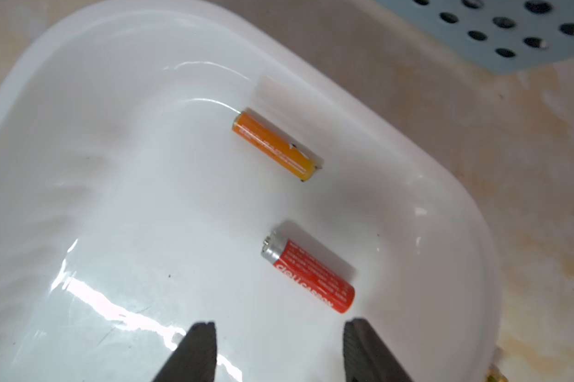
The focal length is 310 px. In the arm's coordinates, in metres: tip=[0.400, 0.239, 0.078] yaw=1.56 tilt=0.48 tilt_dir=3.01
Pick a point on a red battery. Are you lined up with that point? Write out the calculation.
Red battery: at (293, 261)
Where the gripper would land: (270, 279)
Offset right in the picture ≈ 0.010 m
Offset up in the picture ≈ 0.011 m
Picture right, in the arm's axes = (cos(yaw), sin(yaw)) = (cos(1.56), sin(1.56)) = (0.011, 1.000)
Picture up, in the arm's axes = (-sin(yaw), cos(yaw)) = (-1.000, 0.011)
Move = offset right · picture right + offset up · picture up = 0.010 · (0.011, 1.000) + 0.011 · (-1.000, 0.011) = (-0.011, 0.010) m
Target = tip + move = (0.400, 0.239) + (-0.011, 0.010) = (0.389, 0.249) m
Distance to move = √((-0.011)² + 0.010²) = 0.015 m
Lined up (within 0.02 m)? 0.015 < 0.02, so yes
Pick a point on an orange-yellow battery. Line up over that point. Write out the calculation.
Orange-yellow battery: at (250, 129)
Where the gripper would land: (270, 279)
Offset right in the picture ≈ -0.011 m
Offset up in the picture ≈ 0.069 m
Picture right, in the arm's axes = (cos(yaw), sin(yaw)) = (cos(1.56), sin(1.56)) = (0.011, 1.000)
Picture up, in the arm's axes = (-sin(yaw), cos(yaw)) = (-1.000, 0.011)
Move = offset right · picture right + offset up · picture up = -0.011 · (0.011, 1.000) + 0.069 · (-1.000, 0.011) = (-0.069, -0.010) m
Target = tip + move = (0.400, 0.239) + (-0.069, -0.010) = (0.331, 0.229) m
Distance to move = √((-0.069)² + (-0.010)²) = 0.070 m
Lined up to begin with (within 0.02 m)? 0.070 ≥ 0.02, so no
